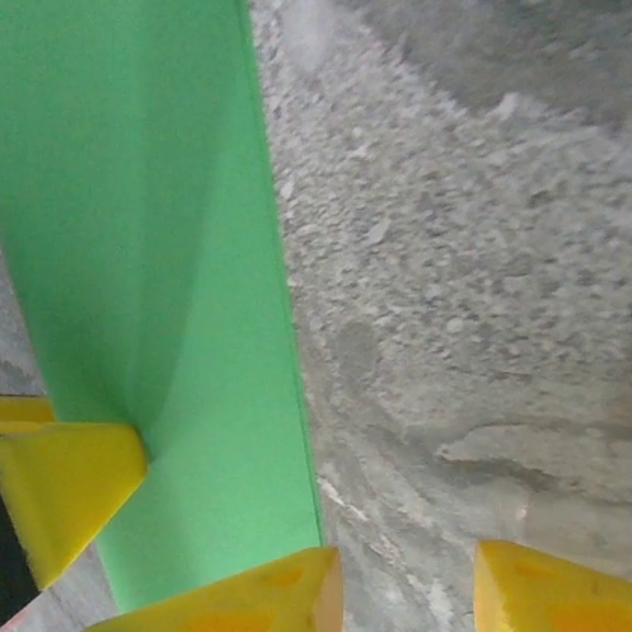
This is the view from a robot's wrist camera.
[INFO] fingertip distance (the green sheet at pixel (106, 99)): 118 mm
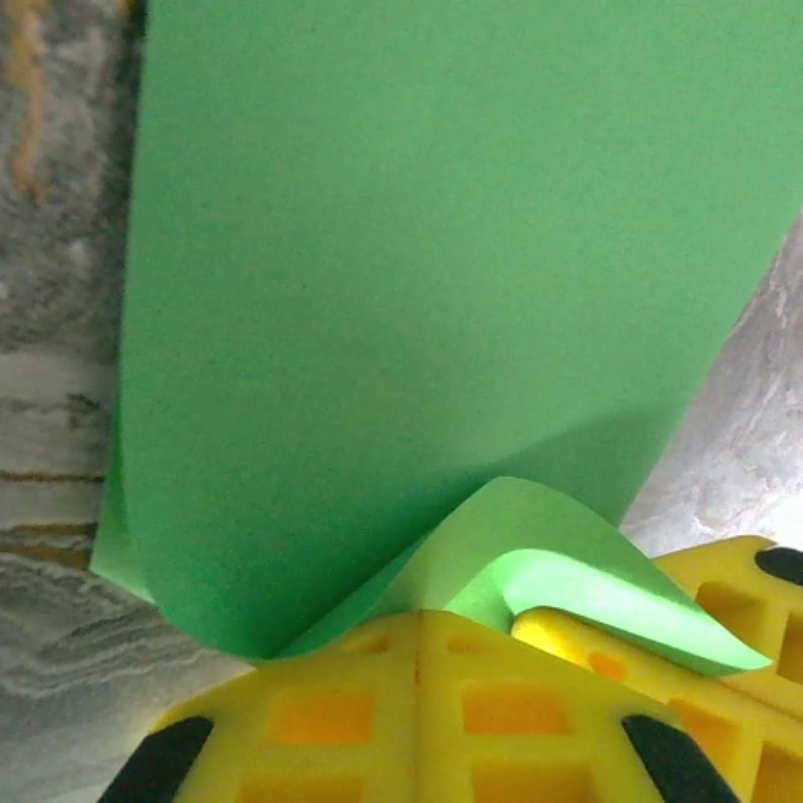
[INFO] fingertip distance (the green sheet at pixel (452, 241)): 60 mm
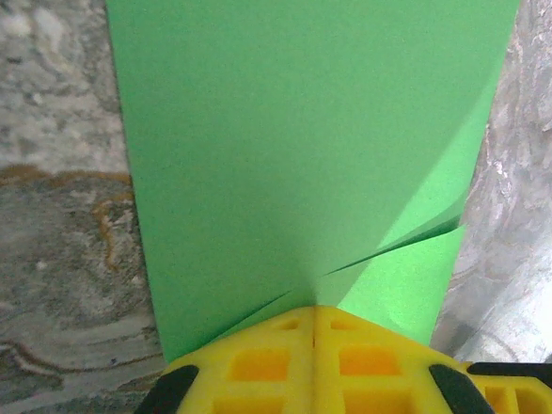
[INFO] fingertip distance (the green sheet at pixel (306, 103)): 56 mm
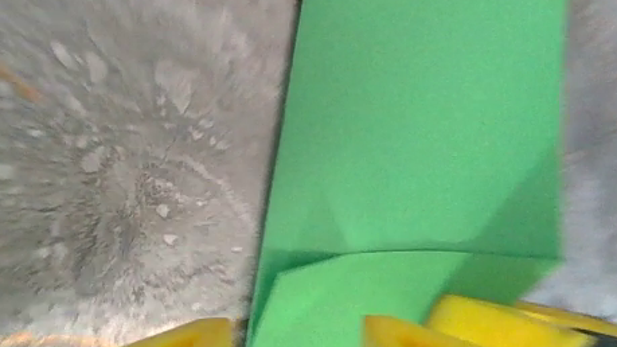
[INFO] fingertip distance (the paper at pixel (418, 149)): 75 mm
